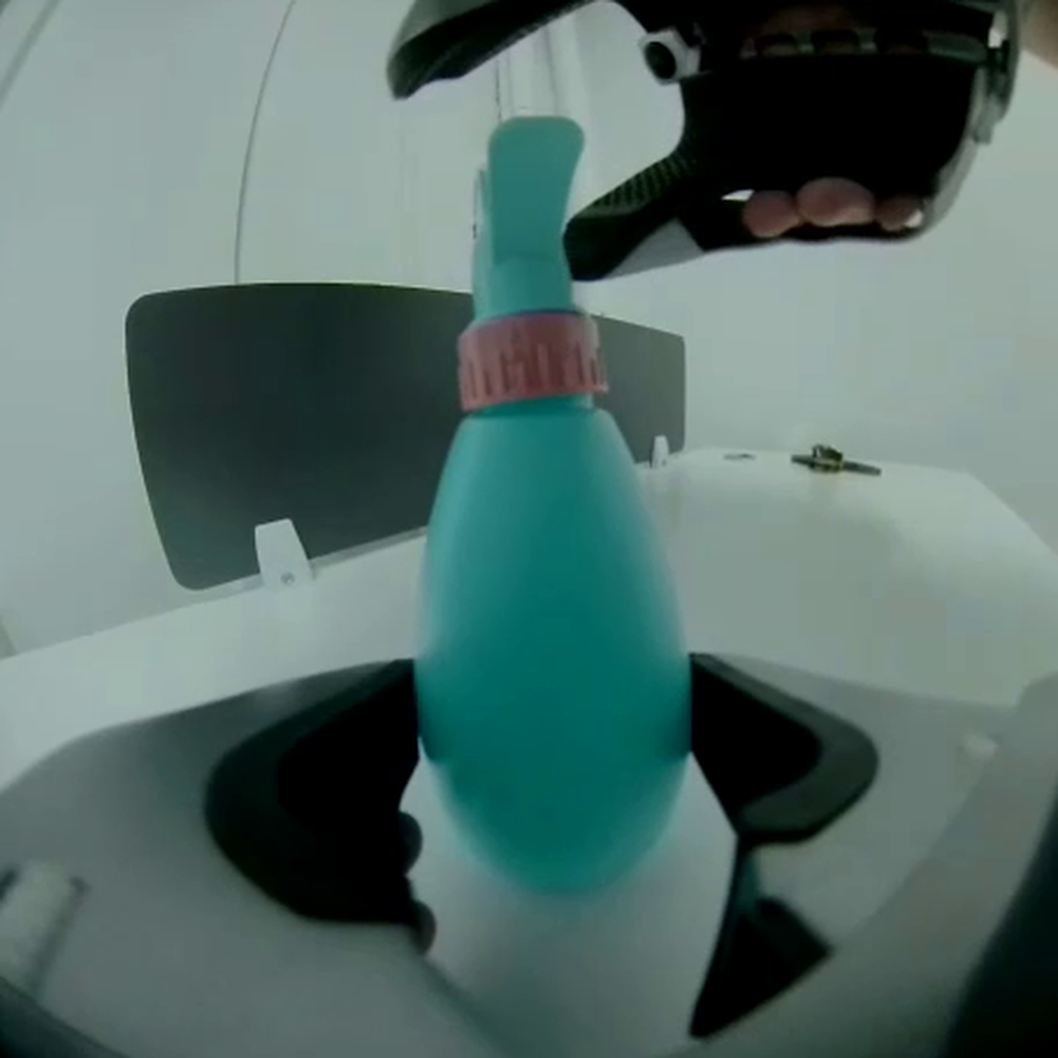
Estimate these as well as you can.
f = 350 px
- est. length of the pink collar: 32 millimetres
